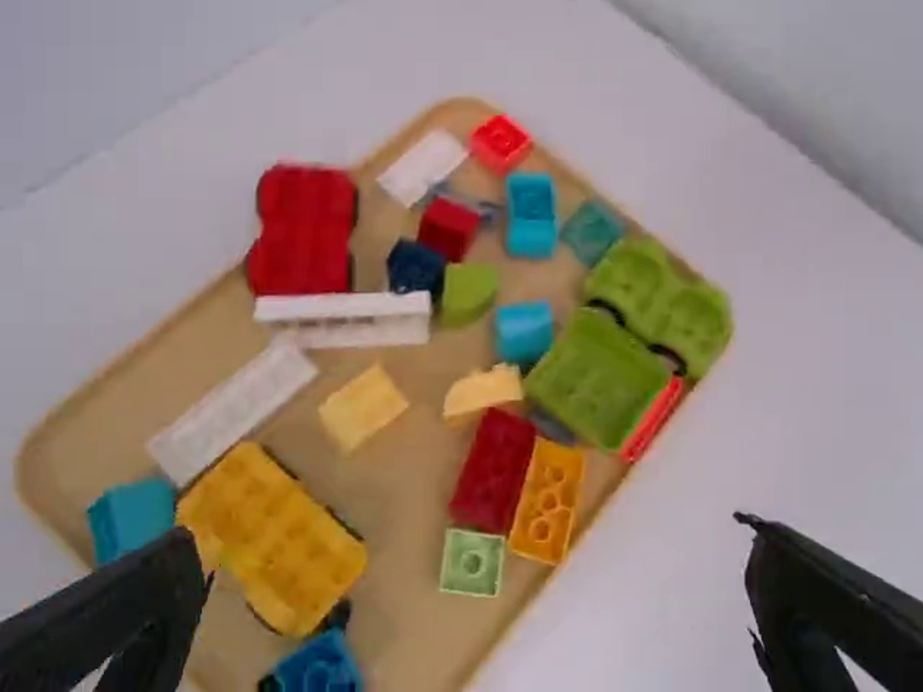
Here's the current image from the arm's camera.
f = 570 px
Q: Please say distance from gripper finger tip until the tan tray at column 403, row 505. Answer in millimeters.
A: ~239 mm
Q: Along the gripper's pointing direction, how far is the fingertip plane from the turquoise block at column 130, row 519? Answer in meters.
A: ~0.146 m
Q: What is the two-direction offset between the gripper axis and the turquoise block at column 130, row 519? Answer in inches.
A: Left: 6.9 in and down: 5.0 in
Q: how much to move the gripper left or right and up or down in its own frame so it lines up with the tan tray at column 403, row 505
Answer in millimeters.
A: Left: 41 mm and down: 149 mm
